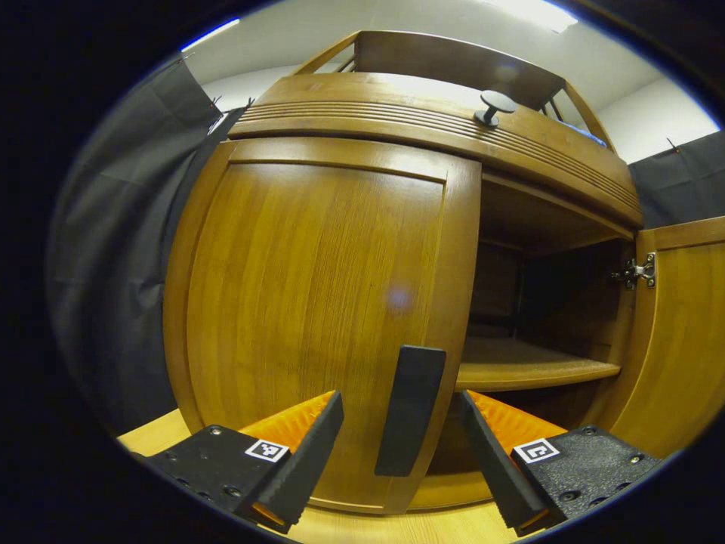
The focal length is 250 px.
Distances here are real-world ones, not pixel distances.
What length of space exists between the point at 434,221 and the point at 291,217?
0.118 meters

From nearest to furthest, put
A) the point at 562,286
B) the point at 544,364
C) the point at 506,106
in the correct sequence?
the point at 506,106 → the point at 544,364 → the point at 562,286

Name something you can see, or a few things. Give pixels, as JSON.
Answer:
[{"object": "black bar handle", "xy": [411, 408]}]

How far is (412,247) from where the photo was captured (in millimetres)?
187

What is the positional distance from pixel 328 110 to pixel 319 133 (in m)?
0.040

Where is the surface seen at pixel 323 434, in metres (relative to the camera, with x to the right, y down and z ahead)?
(-0.026, 0.099, 0.102)

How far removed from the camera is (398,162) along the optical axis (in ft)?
0.613

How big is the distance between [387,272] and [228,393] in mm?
208

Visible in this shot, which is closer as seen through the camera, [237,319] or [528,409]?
[237,319]

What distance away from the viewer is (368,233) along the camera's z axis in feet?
0.623

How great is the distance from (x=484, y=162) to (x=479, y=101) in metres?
0.109

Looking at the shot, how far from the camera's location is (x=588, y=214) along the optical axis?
181 millimetres

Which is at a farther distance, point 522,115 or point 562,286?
point 562,286

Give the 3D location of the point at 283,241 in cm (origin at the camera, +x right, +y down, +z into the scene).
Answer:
(-6.7, -2.9, 19.4)

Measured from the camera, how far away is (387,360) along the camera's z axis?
181 mm

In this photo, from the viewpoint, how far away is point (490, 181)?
19.6 centimetres

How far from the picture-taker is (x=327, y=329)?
0.619 feet

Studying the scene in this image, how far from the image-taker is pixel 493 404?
0.103 meters
